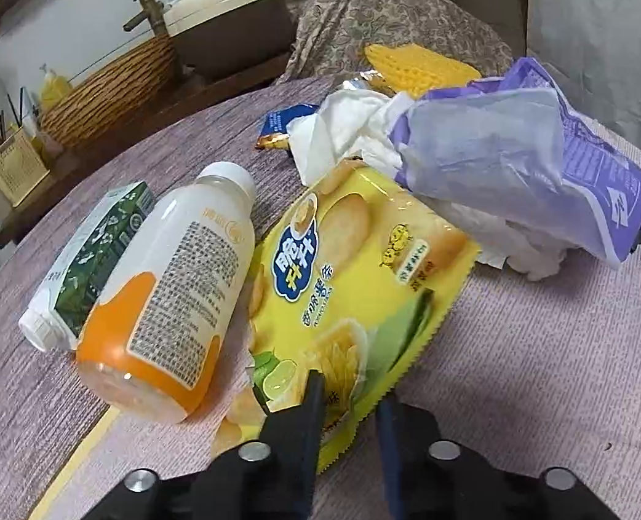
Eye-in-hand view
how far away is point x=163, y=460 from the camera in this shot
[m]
0.142 meters.
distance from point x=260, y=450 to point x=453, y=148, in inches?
3.9 inches.
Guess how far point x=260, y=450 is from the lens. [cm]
7.6 centimeters.
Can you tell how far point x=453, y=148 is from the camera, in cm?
10.7 centimeters.
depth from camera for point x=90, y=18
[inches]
30.8 inches.
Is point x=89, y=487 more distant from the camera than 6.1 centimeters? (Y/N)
Y.
